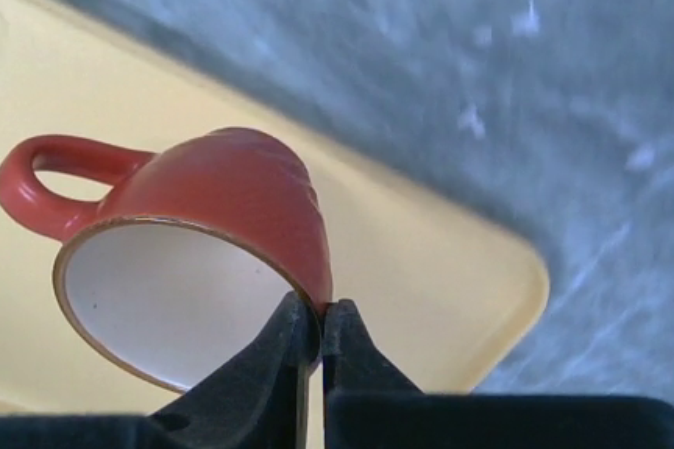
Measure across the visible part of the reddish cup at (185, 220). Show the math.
Actual size ~ 6.6 cm
Endpoints: (56, 292), (298, 159)
Size in the image = sqrt((298 - 56)**2 + (292 - 159)**2) = 276 px
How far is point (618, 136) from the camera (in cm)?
24.4
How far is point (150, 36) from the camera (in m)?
0.221
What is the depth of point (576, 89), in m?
0.233
